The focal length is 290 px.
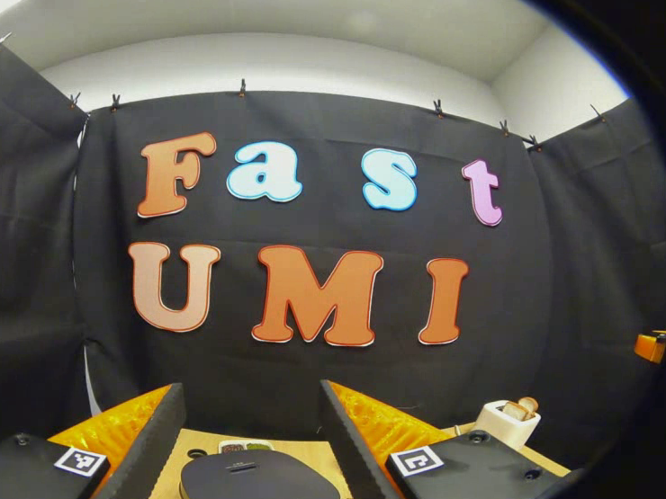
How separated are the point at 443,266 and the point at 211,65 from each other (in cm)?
123.0

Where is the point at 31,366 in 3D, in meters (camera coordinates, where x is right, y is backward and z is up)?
(-0.800, -0.391, -0.379)

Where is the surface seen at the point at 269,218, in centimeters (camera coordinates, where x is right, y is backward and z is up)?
(-18.2, -81.6, 10.2)

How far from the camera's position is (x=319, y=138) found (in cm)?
88.7

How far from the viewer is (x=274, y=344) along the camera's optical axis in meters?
0.77

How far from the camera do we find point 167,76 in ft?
2.76

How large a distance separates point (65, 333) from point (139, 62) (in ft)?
4.34

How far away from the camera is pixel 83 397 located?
1.950 ft

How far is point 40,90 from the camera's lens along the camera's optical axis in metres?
0.41

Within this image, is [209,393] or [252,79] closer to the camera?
[209,393]

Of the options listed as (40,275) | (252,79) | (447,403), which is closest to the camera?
(40,275)

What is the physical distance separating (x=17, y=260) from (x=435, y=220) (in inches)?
49.84

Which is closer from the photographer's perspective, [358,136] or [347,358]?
[347,358]

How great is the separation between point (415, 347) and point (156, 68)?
1562 mm

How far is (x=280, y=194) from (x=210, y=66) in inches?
29.37

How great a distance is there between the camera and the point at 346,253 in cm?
83.0

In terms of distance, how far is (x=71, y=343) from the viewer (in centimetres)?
60.8

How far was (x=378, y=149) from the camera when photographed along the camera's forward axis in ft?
2.99

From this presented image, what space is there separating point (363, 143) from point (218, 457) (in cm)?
101.5

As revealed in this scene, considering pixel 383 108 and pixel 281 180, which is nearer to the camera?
pixel 281 180

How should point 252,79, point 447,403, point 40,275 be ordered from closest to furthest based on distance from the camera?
point 40,275 < point 447,403 < point 252,79

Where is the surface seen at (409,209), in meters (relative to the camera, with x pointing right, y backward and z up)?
(0.248, -0.891, 0.144)

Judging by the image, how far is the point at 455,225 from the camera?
2.992ft
